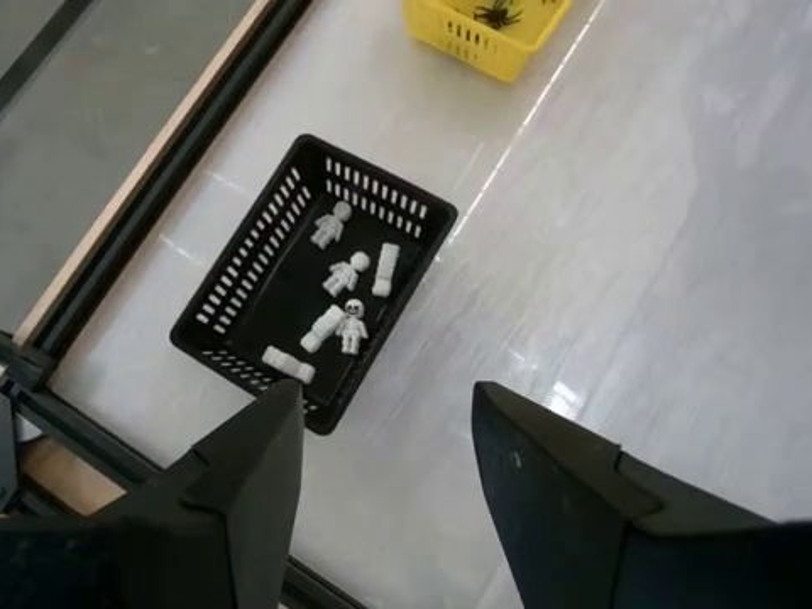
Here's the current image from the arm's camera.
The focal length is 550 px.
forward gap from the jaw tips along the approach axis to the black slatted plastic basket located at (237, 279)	24 centimetres.
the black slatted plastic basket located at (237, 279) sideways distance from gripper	Left 8 centimetres.
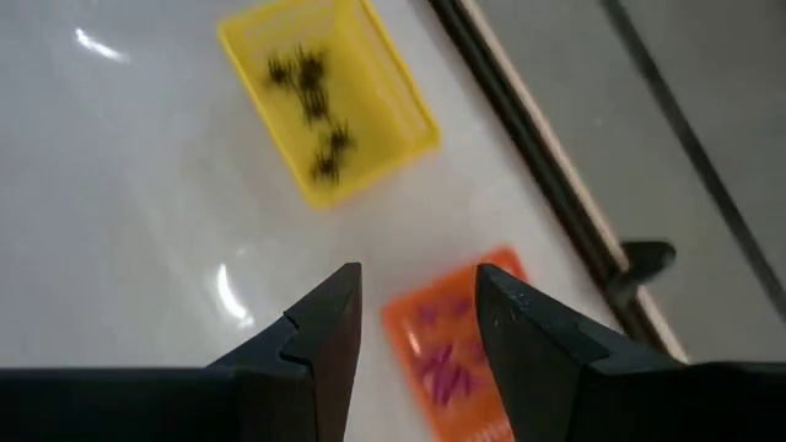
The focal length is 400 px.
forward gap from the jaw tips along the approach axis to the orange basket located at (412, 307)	19 centimetres.
